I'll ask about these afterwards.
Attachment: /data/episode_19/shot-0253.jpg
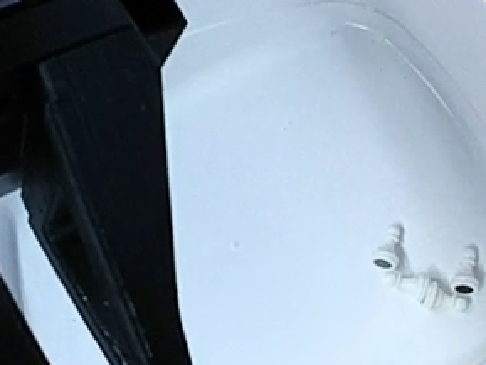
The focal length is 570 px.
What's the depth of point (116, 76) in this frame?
3.5 inches
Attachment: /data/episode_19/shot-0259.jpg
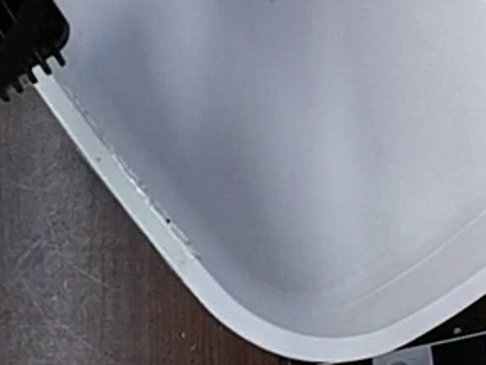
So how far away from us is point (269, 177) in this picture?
12.0 inches
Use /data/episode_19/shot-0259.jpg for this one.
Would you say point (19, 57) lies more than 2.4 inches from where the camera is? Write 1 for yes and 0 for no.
1
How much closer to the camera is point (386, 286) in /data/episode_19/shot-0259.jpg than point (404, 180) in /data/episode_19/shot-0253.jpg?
2.2 inches
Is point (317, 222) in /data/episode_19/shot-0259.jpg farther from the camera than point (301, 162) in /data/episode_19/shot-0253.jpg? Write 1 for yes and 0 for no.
0
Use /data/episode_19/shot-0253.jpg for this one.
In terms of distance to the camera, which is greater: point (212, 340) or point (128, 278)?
Point (212, 340)
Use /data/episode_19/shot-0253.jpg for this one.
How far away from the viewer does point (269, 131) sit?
14.2 inches
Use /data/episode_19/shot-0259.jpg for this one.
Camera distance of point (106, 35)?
13.0 inches
